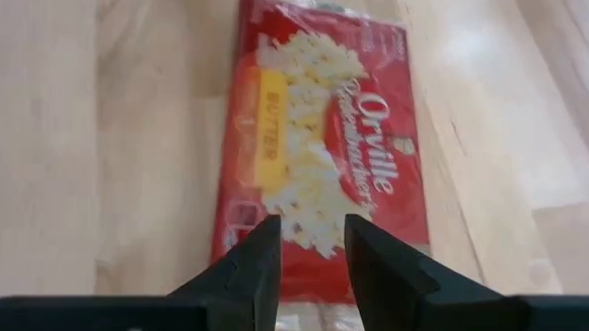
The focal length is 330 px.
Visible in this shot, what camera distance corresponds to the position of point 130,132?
0.154 m

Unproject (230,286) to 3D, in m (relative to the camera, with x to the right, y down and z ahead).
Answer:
(-0.012, 0.023, 0.060)

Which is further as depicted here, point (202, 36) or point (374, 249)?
point (202, 36)

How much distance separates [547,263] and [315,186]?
0.457 ft

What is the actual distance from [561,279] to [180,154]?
0.210 metres

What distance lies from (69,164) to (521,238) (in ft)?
0.761

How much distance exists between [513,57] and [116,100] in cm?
25.7

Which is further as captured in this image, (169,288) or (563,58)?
(563,58)

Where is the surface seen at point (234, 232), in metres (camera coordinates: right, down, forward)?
(-0.024, 0.027, 0.132)

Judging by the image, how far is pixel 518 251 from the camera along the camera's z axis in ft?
0.584

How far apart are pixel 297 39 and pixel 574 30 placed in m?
0.237

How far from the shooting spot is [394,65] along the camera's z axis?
0.184 m

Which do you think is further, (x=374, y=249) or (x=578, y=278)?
(x=578, y=278)

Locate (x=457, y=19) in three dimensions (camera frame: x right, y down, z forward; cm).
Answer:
(11.5, -10.3, 23.5)

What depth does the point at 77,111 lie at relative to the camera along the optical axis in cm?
15.2

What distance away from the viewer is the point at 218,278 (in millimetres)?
63

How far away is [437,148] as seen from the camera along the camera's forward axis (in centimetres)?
19.0

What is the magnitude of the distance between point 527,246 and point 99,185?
22.0cm

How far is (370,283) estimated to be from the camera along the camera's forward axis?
0.082 meters

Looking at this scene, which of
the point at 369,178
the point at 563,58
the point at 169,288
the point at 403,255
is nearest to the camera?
the point at 403,255

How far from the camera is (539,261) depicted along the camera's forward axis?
17.9 centimetres

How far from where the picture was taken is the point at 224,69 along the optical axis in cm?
17.8

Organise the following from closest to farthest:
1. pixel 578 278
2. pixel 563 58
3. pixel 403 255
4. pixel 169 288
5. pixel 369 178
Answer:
pixel 403 255 → pixel 169 288 → pixel 369 178 → pixel 578 278 → pixel 563 58
